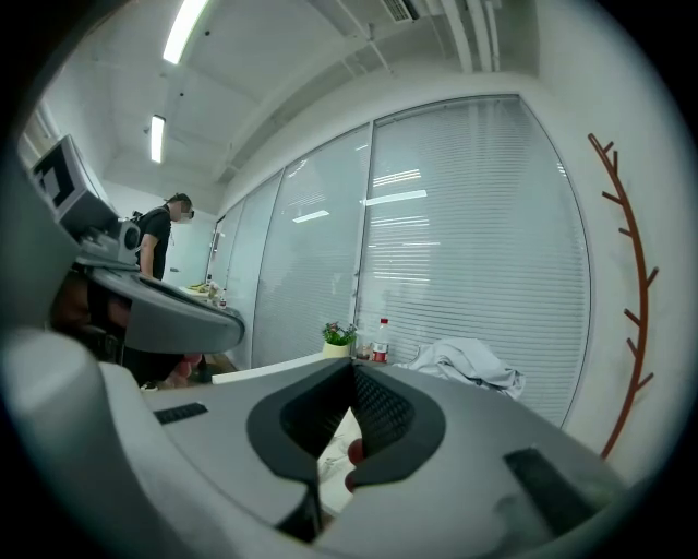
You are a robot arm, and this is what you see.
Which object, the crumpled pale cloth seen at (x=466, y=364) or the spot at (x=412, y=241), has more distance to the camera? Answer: The spot at (x=412, y=241)
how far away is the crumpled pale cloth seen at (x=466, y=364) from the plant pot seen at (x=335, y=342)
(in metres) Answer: Approx. 0.528 m
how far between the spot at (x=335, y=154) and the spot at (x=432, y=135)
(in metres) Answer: Approx. 0.747 m
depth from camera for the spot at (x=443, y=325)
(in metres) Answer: Approx. 0.606 m
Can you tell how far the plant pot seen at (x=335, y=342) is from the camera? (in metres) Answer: Approx. 0.721 m
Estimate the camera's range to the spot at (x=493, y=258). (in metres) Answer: Approx. 0.532 m
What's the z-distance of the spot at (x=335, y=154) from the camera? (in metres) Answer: Approx. 1.147 m
